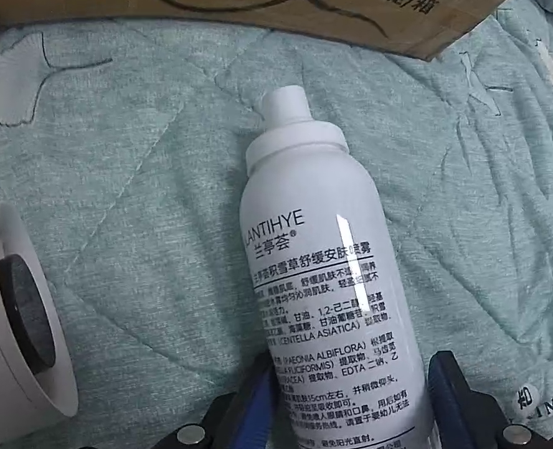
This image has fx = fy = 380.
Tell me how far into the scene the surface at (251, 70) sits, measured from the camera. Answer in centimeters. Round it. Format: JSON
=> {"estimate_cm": 18}
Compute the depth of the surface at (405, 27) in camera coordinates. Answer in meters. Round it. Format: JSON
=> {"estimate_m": 0.20}
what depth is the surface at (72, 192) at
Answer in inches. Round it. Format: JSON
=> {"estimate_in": 5}
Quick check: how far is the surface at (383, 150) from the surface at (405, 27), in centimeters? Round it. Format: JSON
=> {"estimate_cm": 8}
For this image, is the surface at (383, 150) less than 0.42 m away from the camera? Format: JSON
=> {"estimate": true}
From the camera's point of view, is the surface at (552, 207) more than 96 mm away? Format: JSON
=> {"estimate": true}
